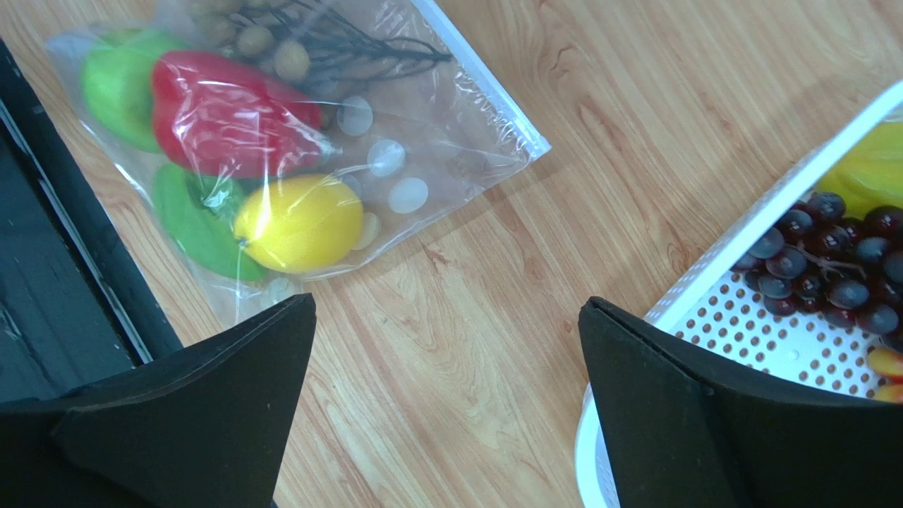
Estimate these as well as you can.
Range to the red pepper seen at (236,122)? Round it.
around 27 centimetres
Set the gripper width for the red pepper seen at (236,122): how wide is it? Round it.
around 10 centimetres
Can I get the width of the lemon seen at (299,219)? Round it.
around 8 centimetres
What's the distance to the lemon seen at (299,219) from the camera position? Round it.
around 28 centimetres
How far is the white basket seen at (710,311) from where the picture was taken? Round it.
around 33 centimetres
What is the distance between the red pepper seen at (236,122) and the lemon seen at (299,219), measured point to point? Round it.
around 7 centimetres
